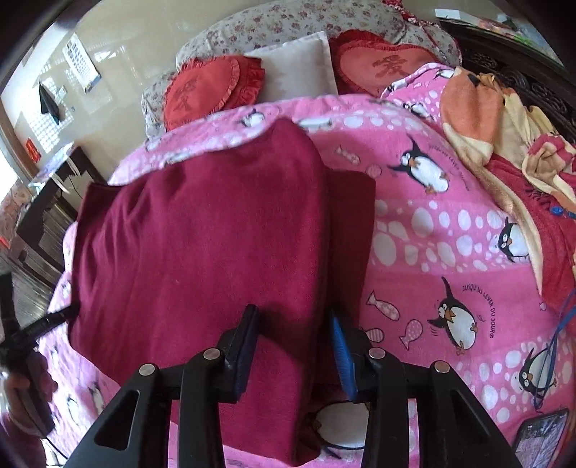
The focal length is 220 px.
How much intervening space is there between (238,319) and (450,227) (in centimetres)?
17.2

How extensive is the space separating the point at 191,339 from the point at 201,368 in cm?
6.1

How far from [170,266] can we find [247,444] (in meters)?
0.130

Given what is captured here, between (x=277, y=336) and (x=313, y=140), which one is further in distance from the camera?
(x=313, y=140)

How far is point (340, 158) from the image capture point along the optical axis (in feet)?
0.586

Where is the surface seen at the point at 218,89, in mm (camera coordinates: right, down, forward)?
(-196, -459, 464)

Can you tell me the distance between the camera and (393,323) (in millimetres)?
126

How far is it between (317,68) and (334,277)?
67.2 cm

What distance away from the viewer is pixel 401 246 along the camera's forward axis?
14.8 centimetres

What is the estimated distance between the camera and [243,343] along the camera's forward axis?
0.281 ft

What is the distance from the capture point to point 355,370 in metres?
0.069

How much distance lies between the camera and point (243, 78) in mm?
450

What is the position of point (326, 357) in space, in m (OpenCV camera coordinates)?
(0.021, 0.057, 0.114)

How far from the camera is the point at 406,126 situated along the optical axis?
0.164 m

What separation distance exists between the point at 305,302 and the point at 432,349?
0.097 m

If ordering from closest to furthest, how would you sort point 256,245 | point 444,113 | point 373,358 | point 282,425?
1. point 373,358
2. point 282,425
3. point 256,245
4. point 444,113

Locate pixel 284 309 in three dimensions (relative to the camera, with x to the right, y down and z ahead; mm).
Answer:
(-3, 29, 117)

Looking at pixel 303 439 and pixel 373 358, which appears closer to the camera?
pixel 373 358

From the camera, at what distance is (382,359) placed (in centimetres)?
7.1

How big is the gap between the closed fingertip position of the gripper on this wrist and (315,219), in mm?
61

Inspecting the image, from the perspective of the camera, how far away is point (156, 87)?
1.951 feet

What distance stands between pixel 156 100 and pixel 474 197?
1.035m

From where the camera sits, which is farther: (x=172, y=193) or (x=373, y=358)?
(x=172, y=193)

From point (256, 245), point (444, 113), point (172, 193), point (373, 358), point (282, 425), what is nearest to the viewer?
point (373, 358)

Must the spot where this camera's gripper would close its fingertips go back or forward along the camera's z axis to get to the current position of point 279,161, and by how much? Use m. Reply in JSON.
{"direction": "forward", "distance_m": 0.021}

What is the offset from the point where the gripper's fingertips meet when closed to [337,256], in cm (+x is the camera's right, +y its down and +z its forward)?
(2.8, -3.6, 0.4)

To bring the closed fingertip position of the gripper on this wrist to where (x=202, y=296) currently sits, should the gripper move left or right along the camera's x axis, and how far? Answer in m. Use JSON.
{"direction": "left", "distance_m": 0.056}
